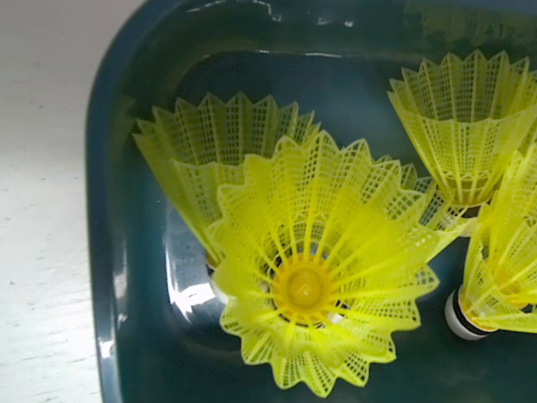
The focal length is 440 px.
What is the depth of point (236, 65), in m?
0.183
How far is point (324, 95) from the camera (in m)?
0.198
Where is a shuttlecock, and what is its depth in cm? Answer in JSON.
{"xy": [326, 244], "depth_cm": 15.4}
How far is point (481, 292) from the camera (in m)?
0.194
